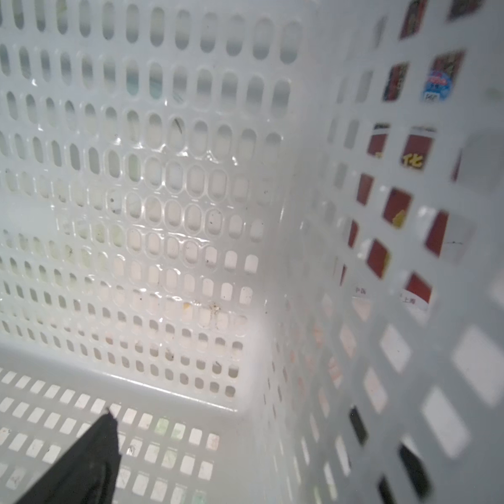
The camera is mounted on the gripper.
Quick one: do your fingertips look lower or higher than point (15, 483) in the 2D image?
higher
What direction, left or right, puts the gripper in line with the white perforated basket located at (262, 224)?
right
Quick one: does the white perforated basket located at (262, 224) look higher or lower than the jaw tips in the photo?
higher
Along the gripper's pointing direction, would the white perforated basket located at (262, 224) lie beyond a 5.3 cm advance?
yes
